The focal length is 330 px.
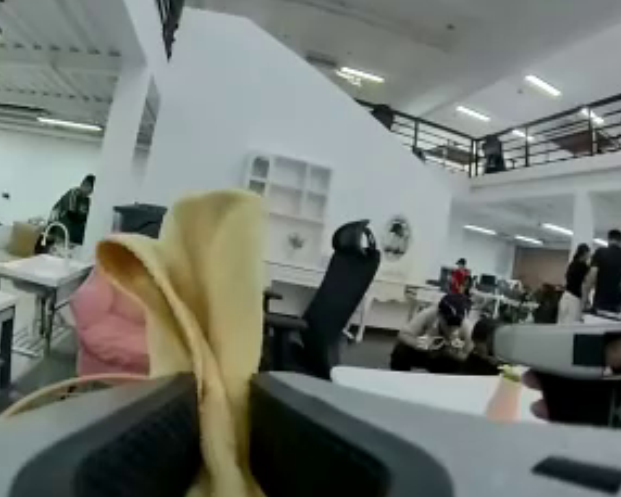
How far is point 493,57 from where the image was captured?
22.074ft

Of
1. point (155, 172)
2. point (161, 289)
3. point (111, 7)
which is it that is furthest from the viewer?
point (155, 172)

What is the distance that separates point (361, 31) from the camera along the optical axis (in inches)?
261.28

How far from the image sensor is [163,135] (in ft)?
10.75

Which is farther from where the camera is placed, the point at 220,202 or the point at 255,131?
the point at 255,131

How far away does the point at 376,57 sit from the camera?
24.652 ft

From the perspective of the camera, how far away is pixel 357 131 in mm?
4021

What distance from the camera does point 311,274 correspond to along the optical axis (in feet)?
11.55

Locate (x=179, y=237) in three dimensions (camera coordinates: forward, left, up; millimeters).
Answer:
(113, 48, 4)

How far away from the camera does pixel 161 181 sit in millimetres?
3290

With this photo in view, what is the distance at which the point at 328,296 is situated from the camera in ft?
5.25

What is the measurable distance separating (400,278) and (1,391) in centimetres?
399.2

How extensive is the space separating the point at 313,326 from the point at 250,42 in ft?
11.84

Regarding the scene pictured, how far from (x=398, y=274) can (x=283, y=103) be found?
2562 mm

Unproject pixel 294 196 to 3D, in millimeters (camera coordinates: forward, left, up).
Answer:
(3737, 177, 597)

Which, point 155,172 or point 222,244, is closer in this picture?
point 222,244

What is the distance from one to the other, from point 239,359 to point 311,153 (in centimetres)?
388.8

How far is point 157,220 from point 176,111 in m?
1.83

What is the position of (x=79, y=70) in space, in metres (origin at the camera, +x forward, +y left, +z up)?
(2.557, 2.366, 1.897)

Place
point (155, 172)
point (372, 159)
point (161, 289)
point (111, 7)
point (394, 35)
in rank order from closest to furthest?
1. point (161, 289)
2. point (111, 7)
3. point (155, 172)
4. point (372, 159)
5. point (394, 35)

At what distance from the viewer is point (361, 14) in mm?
6175

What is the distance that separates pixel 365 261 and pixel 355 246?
0.09 meters

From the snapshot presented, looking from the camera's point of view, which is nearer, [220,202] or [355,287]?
[220,202]
